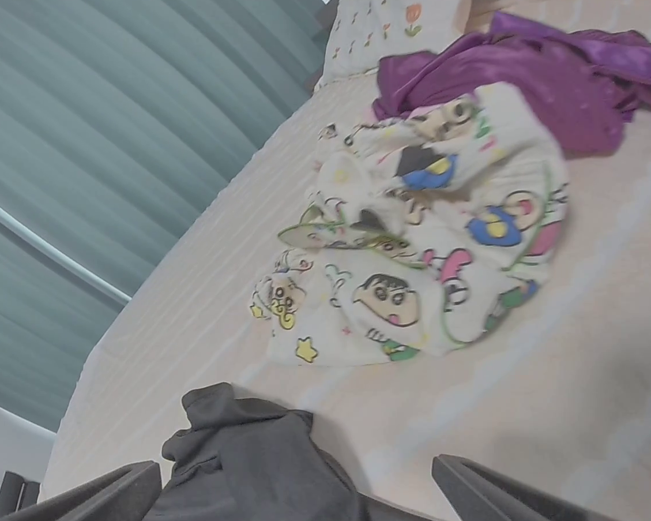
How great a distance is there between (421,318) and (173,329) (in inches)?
19.57

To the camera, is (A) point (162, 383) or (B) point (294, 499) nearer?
(B) point (294, 499)

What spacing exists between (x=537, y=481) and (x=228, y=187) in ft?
3.631

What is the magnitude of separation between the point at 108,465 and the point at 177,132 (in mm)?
1326

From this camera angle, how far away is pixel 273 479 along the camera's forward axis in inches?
6.20

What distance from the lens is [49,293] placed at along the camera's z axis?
4.042 ft

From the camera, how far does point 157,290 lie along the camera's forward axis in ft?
2.700

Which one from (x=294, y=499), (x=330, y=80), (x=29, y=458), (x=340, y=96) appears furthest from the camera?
(x=29, y=458)

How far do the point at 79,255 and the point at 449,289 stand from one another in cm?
171.1

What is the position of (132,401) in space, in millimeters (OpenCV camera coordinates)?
(-361, 254, 447)

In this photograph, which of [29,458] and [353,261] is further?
[29,458]

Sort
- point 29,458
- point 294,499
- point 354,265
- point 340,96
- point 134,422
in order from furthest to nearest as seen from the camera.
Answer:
point 29,458 > point 340,96 > point 134,422 > point 354,265 > point 294,499

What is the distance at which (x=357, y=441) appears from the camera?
0.171 metres

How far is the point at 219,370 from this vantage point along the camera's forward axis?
32.3 cm

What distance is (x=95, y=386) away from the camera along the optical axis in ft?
2.356

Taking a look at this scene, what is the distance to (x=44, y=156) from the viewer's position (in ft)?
3.343

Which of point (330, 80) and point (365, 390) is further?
point (330, 80)

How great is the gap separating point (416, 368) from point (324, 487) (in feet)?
0.308

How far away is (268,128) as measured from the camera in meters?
1.389

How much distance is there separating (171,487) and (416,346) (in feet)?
0.897

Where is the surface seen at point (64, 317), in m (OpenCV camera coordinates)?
(-1.492, 0.271, 1.312)

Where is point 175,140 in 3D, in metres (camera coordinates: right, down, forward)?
(-0.667, -0.572, 1.247)

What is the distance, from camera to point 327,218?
0.278 meters
